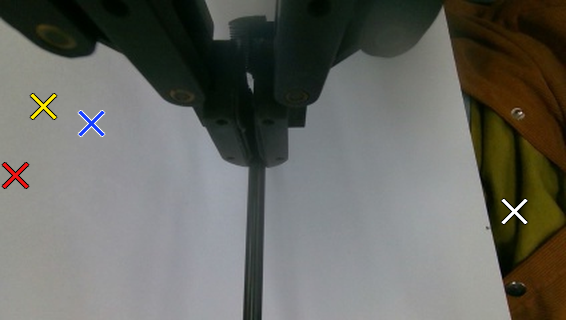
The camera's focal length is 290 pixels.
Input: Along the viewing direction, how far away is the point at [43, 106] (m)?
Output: 0.159 meters
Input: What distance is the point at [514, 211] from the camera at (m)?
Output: 0.233 meters
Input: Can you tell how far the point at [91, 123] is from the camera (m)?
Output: 0.161 meters
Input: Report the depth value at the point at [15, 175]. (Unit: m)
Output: 0.154 meters
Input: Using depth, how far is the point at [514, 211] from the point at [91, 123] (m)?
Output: 0.309 meters
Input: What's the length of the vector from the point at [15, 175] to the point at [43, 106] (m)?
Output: 0.040 meters
